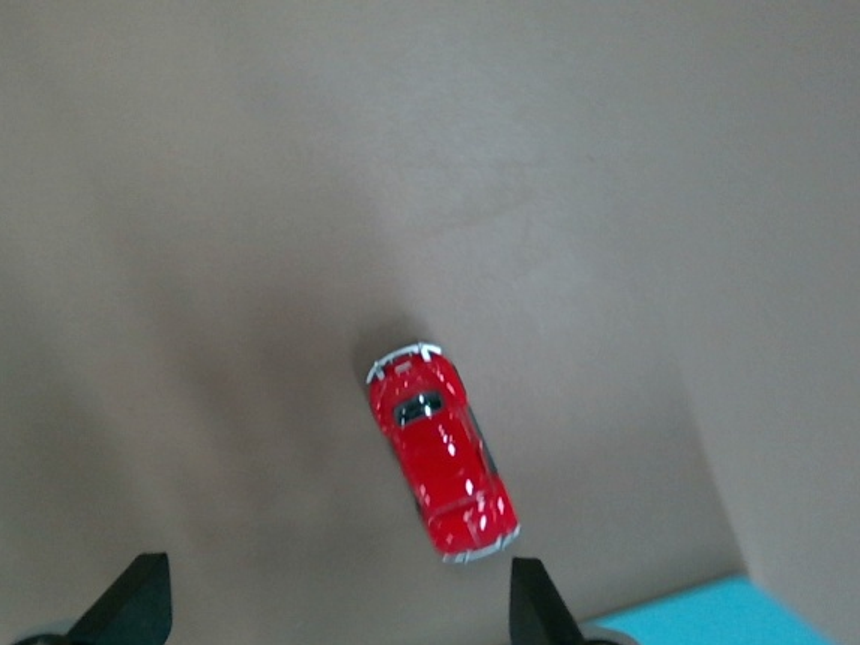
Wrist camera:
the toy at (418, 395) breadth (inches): 1.5
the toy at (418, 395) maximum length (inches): 4.1
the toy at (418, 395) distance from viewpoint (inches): 9.9
